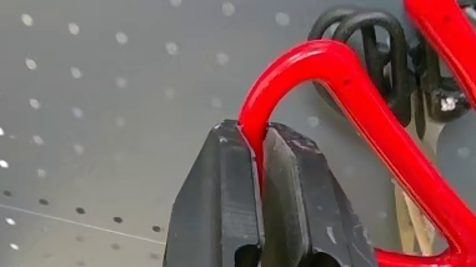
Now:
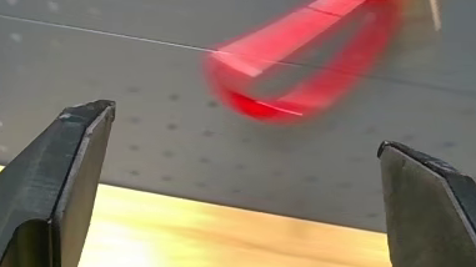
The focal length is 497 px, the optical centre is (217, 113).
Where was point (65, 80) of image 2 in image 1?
[87, 265]
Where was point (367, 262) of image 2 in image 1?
out of view
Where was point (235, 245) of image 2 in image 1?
out of view
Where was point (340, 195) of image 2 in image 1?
out of view
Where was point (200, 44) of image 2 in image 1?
hidden
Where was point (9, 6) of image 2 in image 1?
[41, 206]
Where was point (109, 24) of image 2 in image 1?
[130, 228]
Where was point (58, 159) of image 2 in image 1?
on the gripper
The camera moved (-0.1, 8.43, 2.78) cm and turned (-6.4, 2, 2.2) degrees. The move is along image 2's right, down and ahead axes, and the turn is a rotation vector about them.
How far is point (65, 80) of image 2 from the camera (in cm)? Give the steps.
In image 1: (87, 265)
Lens distortion: small
With the camera's turn undone = (87, 265) rotated by (6.4, -2, -2.2) degrees = (77, 212)
Parallax in y = 212 - 80 = 132 px
Pixels from centre = 212 - 113 = 99 px
Depth = (focal length × move down - pixels from centre × move ahead) / parallax = (497 × 8.43 - 99 × 2.78) / 132 = (4189.71 - 275.22) / 132 = 3914.49 / 132 = 29.7 cm
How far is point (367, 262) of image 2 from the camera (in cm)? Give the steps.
In image 1: out of view, so can't triangulate
Depth by eye ≈ 30.5 cm
